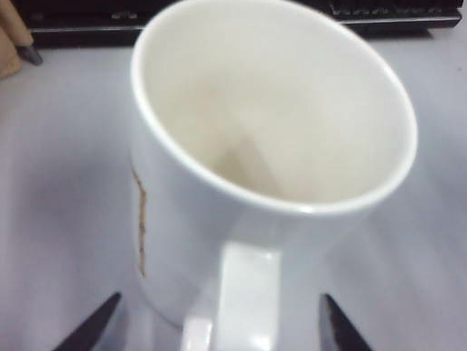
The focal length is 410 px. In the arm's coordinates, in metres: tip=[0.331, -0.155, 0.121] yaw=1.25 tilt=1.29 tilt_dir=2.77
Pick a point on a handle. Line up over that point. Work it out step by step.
Handle: at (245, 326)
Spot straight below the gripper: (220, 300)
Error right in the picture ≈ 0.007 m
Error up in the picture ≈ -0.004 m
Picture right, in the arm's axes = (cos(yaw), sin(yaw)) = (cos(1.25), sin(1.25)) = (0.315, 0.949)
Picture up, in the arm's axes = (-sin(yaw), cos(yaw)) = (-0.949, 0.315)
Move = error right * picture right + error up * picture up = 0.007 * (0.315, 0.949) + (-0.004) * (-0.949, 0.315) = (0.006, 0.005) m
Goal = tip + move = (0.331, -0.155) + (0.006, 0.005) = (0.337, -0.150) m
Distance to move = sqrt(0.006^2 + 0.005^2) = 0.008 m
Lined up to begin with (within 0.02 m)? 0.008 < 0.02, so yes
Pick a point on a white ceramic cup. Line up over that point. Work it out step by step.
White ceramic cup: at (275, 125)
Spot straight below the gripper: (220, 300)
Error right in the picture ≈ 0.016 m
Error up in the picture ≈ 0.078 m
Picture right, in the arm's axes = (cos(yaw), sin(yaw)) = (cos(1.25), sin(1.25)) = (0.315, 0.949)
Picture up, in the arm's axes = (-sin(yaw), cos(yaw)) = (-0.949, 0.315)
Move = error right * picture right + error up * picture up = 0.016 * (0.315, 0.949) + 0.078 * (-0.949, 0.315) = (-0.069, 0.040) m
Goal = tip + move = (0.331, -0.155) + (-0.069, 0.040) = (0.262, -0.115) m
Distance to move = sqrt((-0.069)^2 + 0.040^2) = 0.080 m
Lined up to begin with (within 0.02 m)? 0.080 >= 0.02, so no
